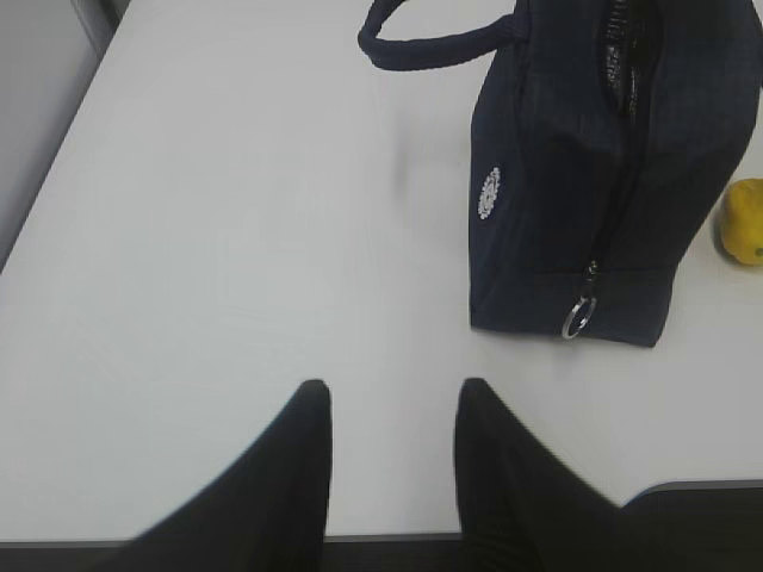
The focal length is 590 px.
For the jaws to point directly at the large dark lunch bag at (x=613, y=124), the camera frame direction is up.
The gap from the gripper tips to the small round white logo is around 0.299 m.
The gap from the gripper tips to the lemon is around 0.409 m.
